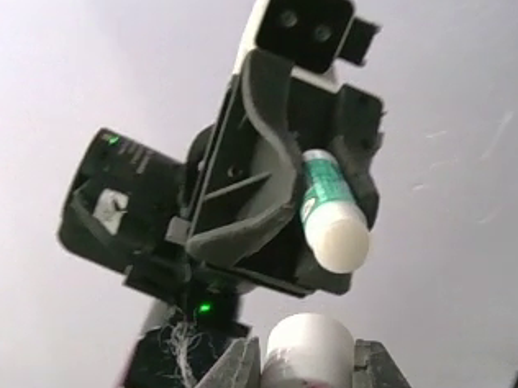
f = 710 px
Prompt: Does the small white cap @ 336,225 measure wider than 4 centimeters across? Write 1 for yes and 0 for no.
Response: 0

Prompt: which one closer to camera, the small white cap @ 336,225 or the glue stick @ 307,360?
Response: The glue stick

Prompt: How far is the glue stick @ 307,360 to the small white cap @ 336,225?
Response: 7.4 centimeters

